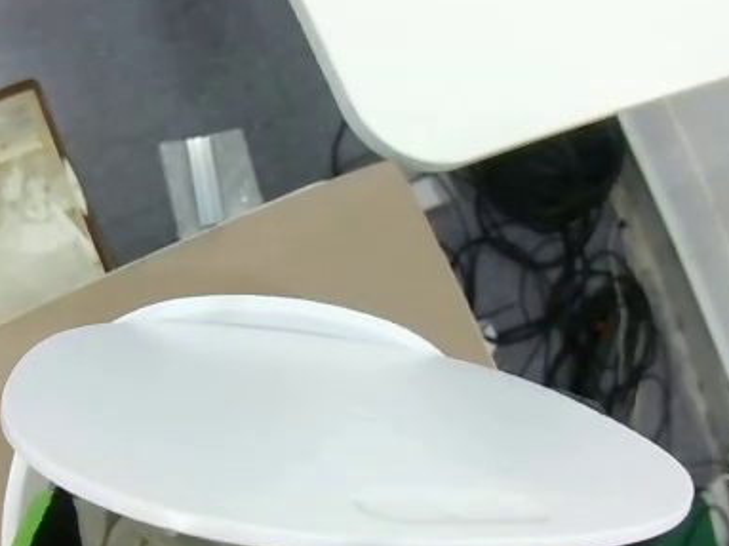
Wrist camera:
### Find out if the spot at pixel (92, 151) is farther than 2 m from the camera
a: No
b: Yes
a

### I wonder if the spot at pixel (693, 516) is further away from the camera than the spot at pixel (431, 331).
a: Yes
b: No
a

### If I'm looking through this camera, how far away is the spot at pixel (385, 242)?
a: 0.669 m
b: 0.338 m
b

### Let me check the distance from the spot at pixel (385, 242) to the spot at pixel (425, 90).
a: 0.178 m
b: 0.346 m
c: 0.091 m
c

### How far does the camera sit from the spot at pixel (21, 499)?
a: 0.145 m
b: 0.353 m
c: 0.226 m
a

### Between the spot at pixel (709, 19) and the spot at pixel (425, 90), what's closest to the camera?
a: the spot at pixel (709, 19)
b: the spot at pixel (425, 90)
b

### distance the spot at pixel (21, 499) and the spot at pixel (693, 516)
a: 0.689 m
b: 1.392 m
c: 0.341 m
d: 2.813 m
b

